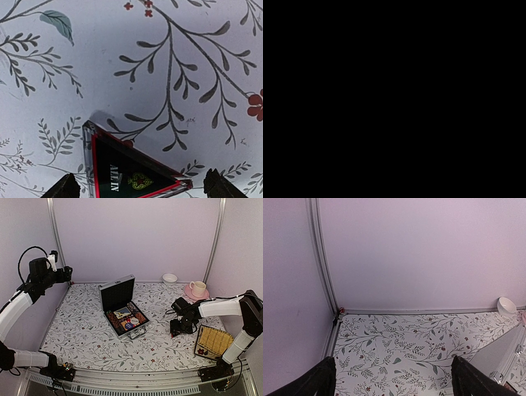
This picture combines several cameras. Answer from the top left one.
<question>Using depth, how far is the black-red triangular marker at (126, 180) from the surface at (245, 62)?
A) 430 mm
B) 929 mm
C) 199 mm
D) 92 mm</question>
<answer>D)</answer>
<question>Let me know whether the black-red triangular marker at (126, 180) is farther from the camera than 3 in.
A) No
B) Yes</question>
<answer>B)</answer>
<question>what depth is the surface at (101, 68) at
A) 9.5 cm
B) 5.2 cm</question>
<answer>A)</answer>
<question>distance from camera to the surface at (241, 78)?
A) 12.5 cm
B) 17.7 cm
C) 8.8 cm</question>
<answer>C)</answer>
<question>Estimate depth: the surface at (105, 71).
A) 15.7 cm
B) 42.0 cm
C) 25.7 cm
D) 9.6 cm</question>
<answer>D)</answer>
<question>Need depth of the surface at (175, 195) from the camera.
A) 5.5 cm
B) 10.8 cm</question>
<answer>B)</answer>
